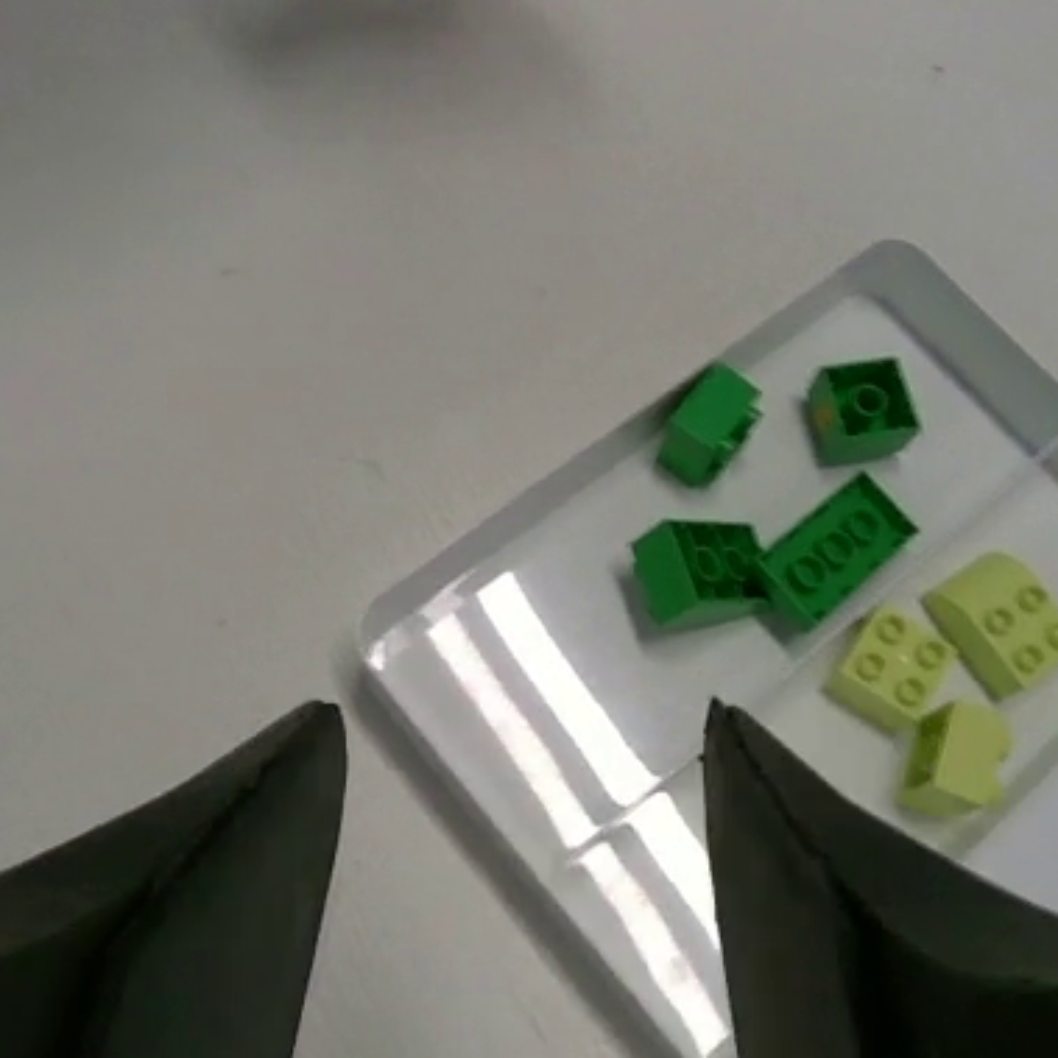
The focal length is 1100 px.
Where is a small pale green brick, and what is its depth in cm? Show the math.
Position in the image: (889, 674)
Edge pixels: (863, 715), (920, 626)
Size in the image = √((920 − 863)² + (715 − 626)²) = 106 px
True size ≈ 3.7 cm
Distance from the camera = focal length × true size ÷ size in the image = 1100 × 3.7 ÷ 106 = 38.4 cm
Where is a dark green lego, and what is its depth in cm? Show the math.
Position in the image: (858, 403)
Edge pixels: (811, 421), (910, 401)
Size in the image = √((910 − 811)² + (421 − 401)²) = 101 px
True size ≈ 3.8 cm
Distance from the camera = focal length × true size ÷ size in the image = 1100 × 3.8 ÷ 101 = 41.4 cm
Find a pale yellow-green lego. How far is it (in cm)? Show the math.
Position in the image: (964, 738)
Edge pixels: (946, 816), (966, 700)
Size in the image = √((966 − 946)² + (816 − 700)²) = 118 px
True size ≈ 3.9 cm
Distance from the camera = focal length × true size ÷ size in the image = 1100 × 3.9 ÷ 118 = 36.4 cm
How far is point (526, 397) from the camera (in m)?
0.421
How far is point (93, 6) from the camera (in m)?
0.464
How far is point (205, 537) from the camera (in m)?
0.390
